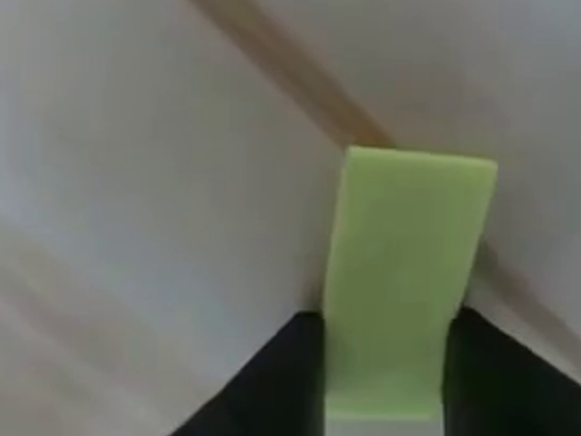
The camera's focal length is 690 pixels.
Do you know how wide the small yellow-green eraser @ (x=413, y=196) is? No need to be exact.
2 cm
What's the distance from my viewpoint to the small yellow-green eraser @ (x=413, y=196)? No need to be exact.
9 cm
